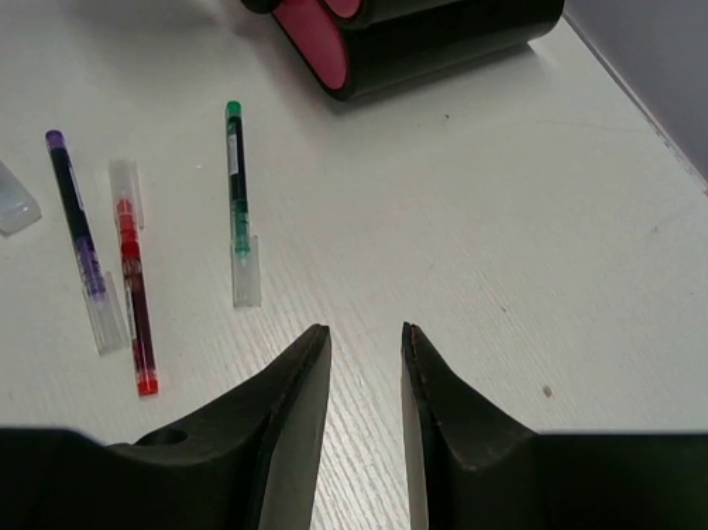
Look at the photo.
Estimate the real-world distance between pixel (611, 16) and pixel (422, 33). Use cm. 23.0cm
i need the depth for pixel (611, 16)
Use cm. 48.2cm
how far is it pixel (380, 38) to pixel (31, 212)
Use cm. 22.7cm
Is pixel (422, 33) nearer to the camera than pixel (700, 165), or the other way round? pixel (422, 33)
